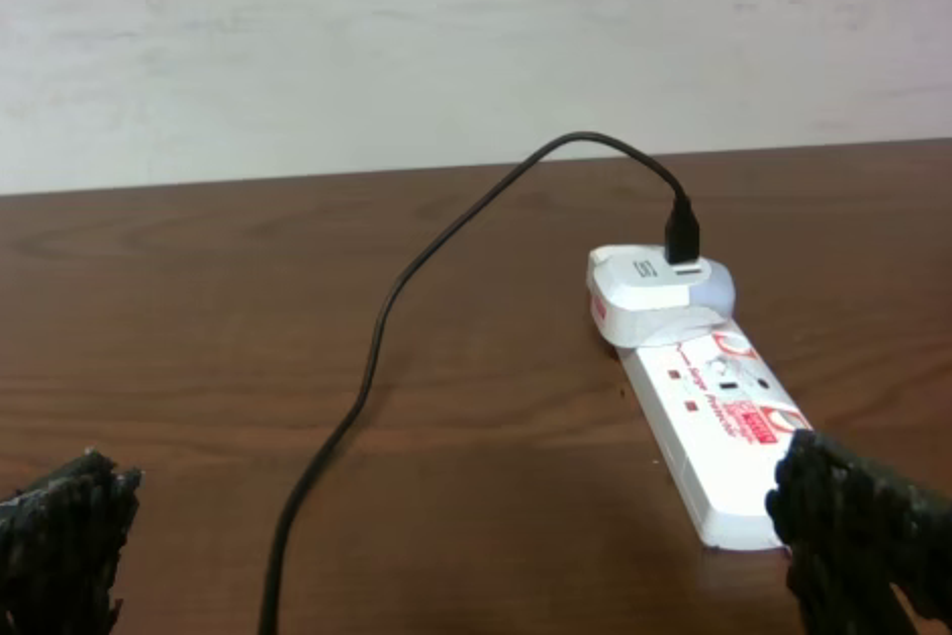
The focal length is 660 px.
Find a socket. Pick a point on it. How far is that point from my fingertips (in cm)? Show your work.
Where the fingertips would meet: at (429, 509), depth: about 9.5 cm
Socket: at (706, 401), depth: about 30.5 cm
Ahead = object depth - fingertip depth = 30.5 - 9.5 = 21.0 cm
Right of the fingertips: about 12.9 cm
Down from the fingertips: about 2.7 cm
Distance = sqrt(ahead^2 + right^2 + down^2) = sqrt(21.0^2 + 12.9^2 + 2.7^2) = 24.8 cm
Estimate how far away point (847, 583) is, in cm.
8.1
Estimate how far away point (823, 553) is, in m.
0.083
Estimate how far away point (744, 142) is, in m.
0.618
